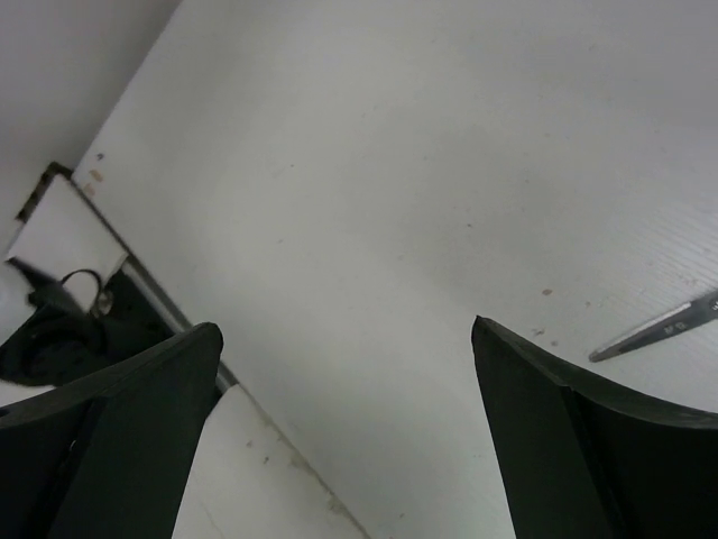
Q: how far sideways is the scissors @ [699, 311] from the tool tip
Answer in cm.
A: right 19.8 cm
